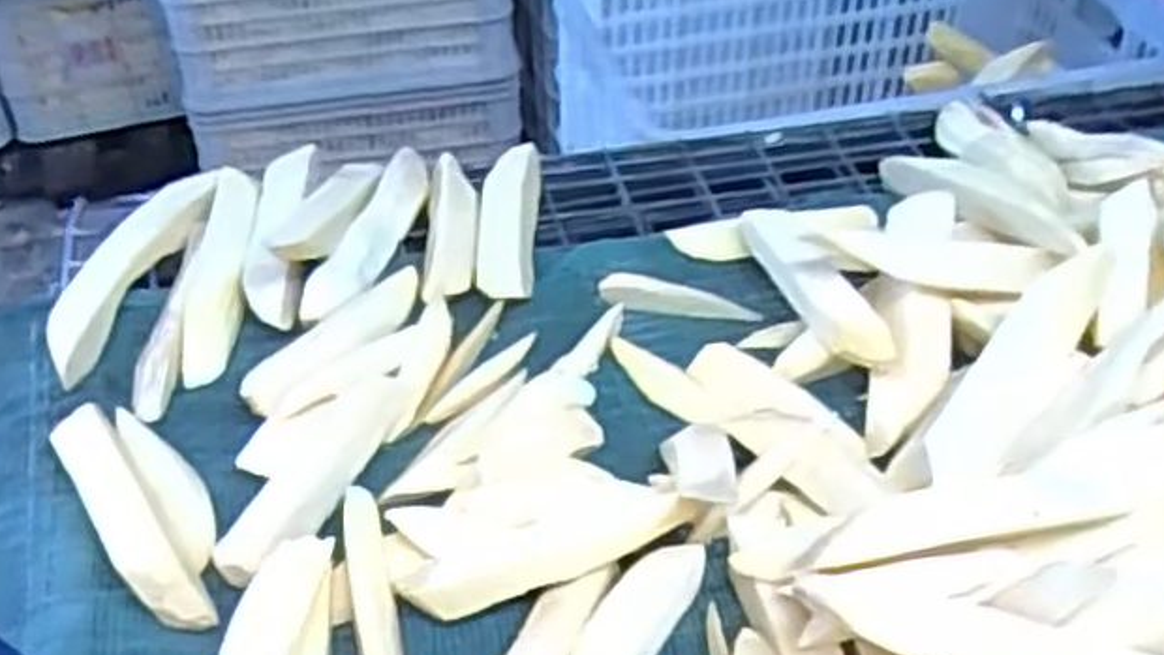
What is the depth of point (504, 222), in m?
0.86
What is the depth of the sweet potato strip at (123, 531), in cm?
67.5
